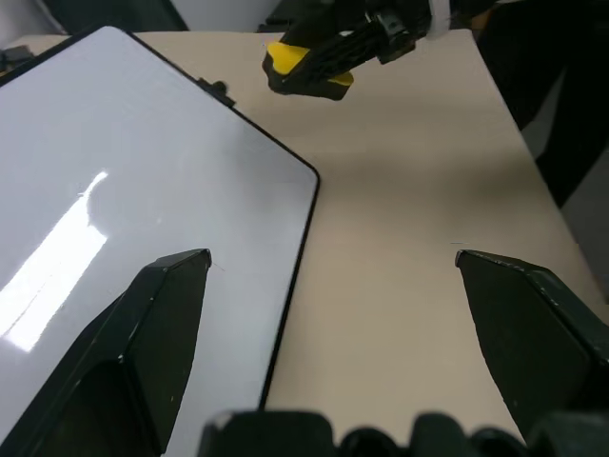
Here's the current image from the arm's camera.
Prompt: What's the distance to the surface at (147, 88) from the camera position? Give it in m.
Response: 0.262 m

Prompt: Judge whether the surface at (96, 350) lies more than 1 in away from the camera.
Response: yes

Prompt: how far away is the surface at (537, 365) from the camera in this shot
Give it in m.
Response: 0.071 m

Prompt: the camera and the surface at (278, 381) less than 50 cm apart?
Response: yes

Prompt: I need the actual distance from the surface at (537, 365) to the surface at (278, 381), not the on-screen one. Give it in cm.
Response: 17.1 cm

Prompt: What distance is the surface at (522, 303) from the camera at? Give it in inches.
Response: 3.0 in

